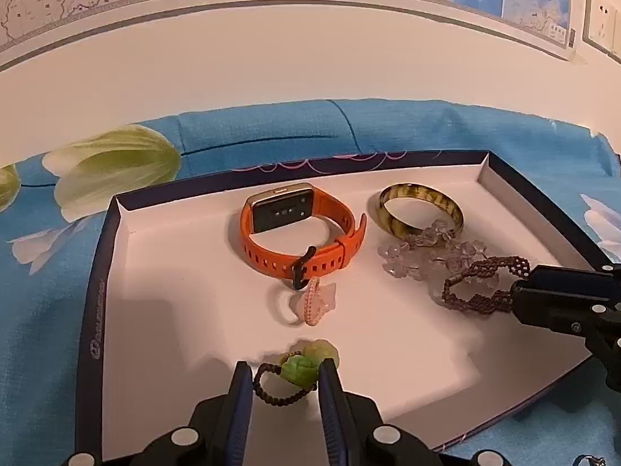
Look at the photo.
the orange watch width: 0.067 metres.
